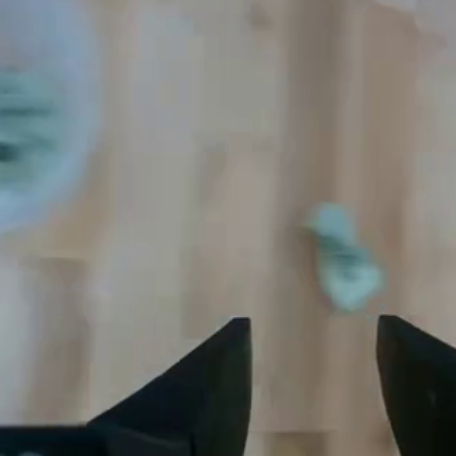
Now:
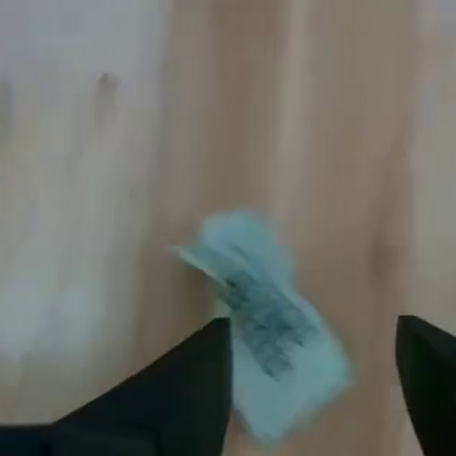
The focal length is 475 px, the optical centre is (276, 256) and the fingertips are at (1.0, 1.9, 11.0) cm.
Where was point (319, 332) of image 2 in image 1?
[370, 262]
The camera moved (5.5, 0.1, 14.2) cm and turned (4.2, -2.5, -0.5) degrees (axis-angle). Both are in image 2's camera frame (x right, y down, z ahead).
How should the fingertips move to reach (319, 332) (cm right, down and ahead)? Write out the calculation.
Same point in image 1: (370, 262)
Lens distortion: small
Without the rotation = (370, 262) rotated by (-4.2, 2.5, 0.5) degrees = (392, 298)
Disparity in x = 392 − 319 = 73 px
Pixels from centre = 392 − 276 = 116 px
Depth = (focal length × move right − pixels from centre × move ahead) / disparity = (475 × 5.5 − 116 × 14.2) / 73 = (2612.5 − 1647.2) / 73 = 965.3 / 73 = 13.2 cm
Right of the camera = (x − centre x) × depth / focal length = (319 − 276) × 13.2 / 475 = 1.2 cm
Down from the camera = (y − centre y) × depth / focal length = (332 − 256) × 13.2 / 475 = 2.1 cm
From the fingertips = (right, down, depth) − fingertips = (1.2, 2.1, 13.2) − (1.0, 1.9, 11.0) = (0.2, 0.2, 2.2) cm
Between the fingers? no
